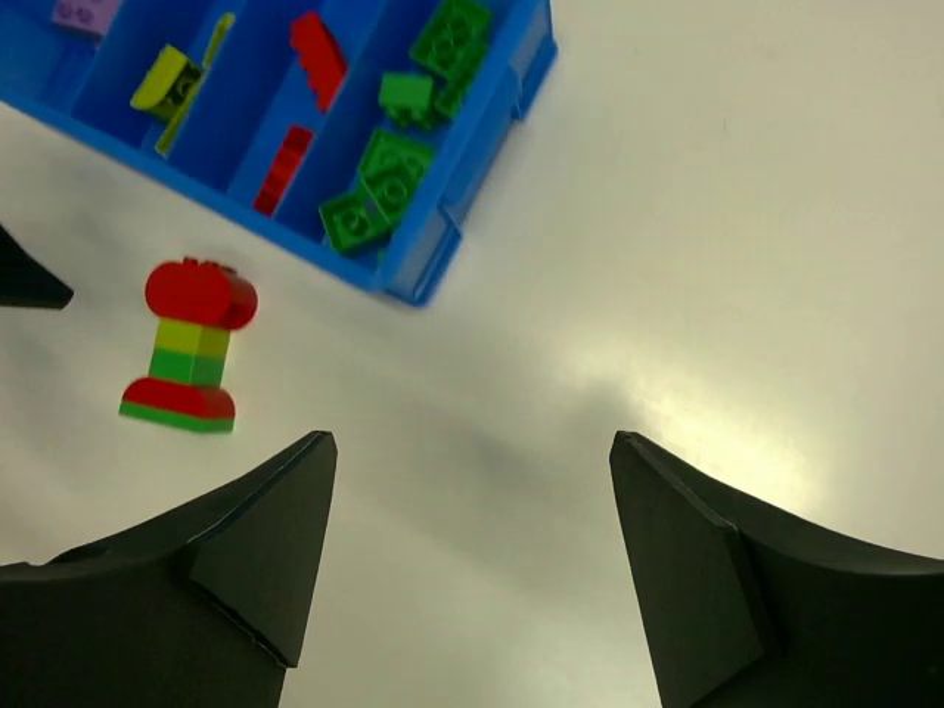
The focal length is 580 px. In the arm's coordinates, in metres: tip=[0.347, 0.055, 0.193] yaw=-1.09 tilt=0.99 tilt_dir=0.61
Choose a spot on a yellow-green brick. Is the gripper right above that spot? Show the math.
Yellow-green brick: at (185, 338)
Where the gripper would land: (541, 436)
Offset right in the picture: about -0.223 m
Offset up in the picture: about 0.062 m
Picture right, in the arm's axes = (cos(yaw), sin(yaw)) = (cos(-1.09), sin(-1.09)) = (0.462, -0.887)
Picture up, in the arm's axes = (-sin(yaw), cos(yaw)) = (0.887, 0.462)
Move = offset right * picture right + offset up * picture up = -0.223 * (0.462, -0.887) + 0.062 * (0.887, 0.462) = (-0.048, 0.226) m
New position = tip + move = (0.347, 0.055) + (-0.048, 0.226) = (0.299, 0.281) m
Length of the move = sqrt((-0.048)^2 + 0.226^2) = 0.231 m
Lined up (within 0.02 m)? 0.231 >= 0.02, so no
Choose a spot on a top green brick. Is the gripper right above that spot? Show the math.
Top green brick: at (460, 22)
Where the gripper would land: (541, 436)
Offset right in the picture: about -0.043 m
Offset up in the picture: about 0.251 m
Picture right, in the arm's axes = (cos(yaw), sin(yaw)) = (cos(-1.09), sin(-1.09)) = (0.462, -0.887)
Picture up, in the arm's axes = (-sin(yaw), cos(yaw)) = (0.887, 0.462)
Move = offset right * picture right + offset up * picture up = -0.043 * (0.462, -0.887) + 0.251 * (0.887, 0.462) = (0.203, 0.154) m
New position = tip + move = (0.347, 0.055) + (0.203, 0.154) = (0.550, 0.209) m
Length of the move = sqrt(0.203^2 + 0.154^2) = 0.255 m
Lined up (within 0.02 m)? 0.255 >= 0.02, so no
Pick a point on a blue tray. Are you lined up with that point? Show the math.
Blue tray: at (233, 114)
Where the gripper would land: (541, 436)
Offset right in the picture: about -0.191 m
Offset up in the picture: about 0.205 m
Picture right, in the arm's axes = (cos(yaw), sin(yaw)) = (cos(-1.09), sin(-1.09)) = (0.462, -0.887)
Picture up, in the arm's axes = (-sin(yaw), cos(yaw)) = (0.887, 0.462)
Move = offset right * picture right + offset up * picture up = -0.191 * (0.462, -0.887) + 0.205 * (0.887, 0.462) = (0.094, 0.264) m
New position = tip + move = (0.347, 0.055) + (0.094, 0.264) = (0.441, 0.319) m
Length of the move = sqrt(0.094^2 + 0.264^2) = 0.280 m
Lined up (within 0.02 m)? 0.280 >= 0.02, so no
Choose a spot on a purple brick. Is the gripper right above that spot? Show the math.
Purple brick: at (96, 22)
Where the gripper would land: (541, 436)
Offset right in the picture: about -0.275 m
Offset up in the picture: about 0.263 m
Picture right, in the arm's axes = (cos(yaw), sin(yaw)) = (cos(-1.09), sin(-1.09)) = (0.462, -0.887)
Picture up, in the arm's axes = (-sin(yaw), cos(yaw)) = (0.887, 0.462)
Move = offset right * picture right + offset up * picture up = -0.275 * (0.462, -0.887) + 0.263 * (0.887, 0.462) = (0.106, 0.365) m
New position = tip + move = (0.347, 0.055) + (0.106, 0.365) = (0.453, 0.420) m
Length of the move = sqrt(0.106^2 + 0.365^2) = 0.380 m
Lined up (within 0.02 m)? 0.380 >= 0.02, so no
